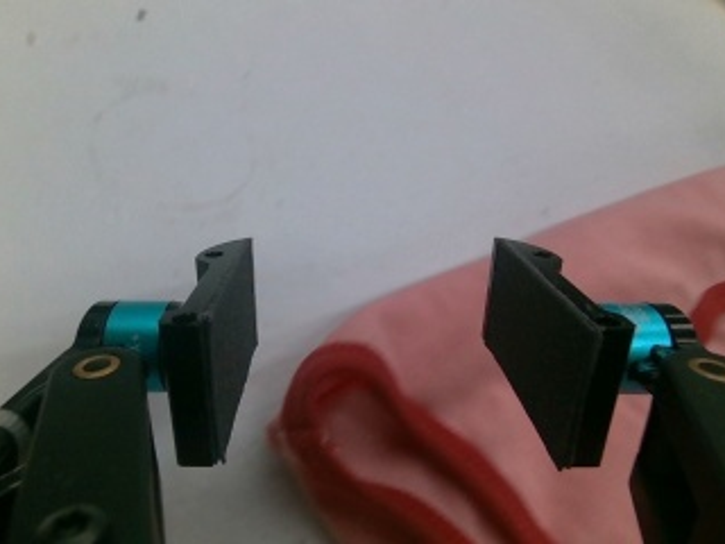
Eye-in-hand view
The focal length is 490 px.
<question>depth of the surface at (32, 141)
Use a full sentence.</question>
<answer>Judging by eye, the surface at (32, 141) is 13.7cm from the camera.</answer>
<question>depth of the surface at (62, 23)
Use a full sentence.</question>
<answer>Judging by eye, the surface at (62, 23) is 16.1cm from the camera.</answer>
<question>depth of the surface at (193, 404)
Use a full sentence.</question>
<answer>Judging by eye, the surface at (193, 404) is 7.2cm from the camera.</answer>
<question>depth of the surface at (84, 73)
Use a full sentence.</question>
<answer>Judging by eye, the surface at (84, 73) is 15.5cm from the camera.</answer>
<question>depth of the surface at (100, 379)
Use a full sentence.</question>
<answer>Judging by eye, the surface at (100, 379) is 6.3cm from the camera.</answer>
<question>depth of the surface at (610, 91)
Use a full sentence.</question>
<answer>Judging by eye, the surface at (610, 91) is 26.9cm from the camera.</answer>
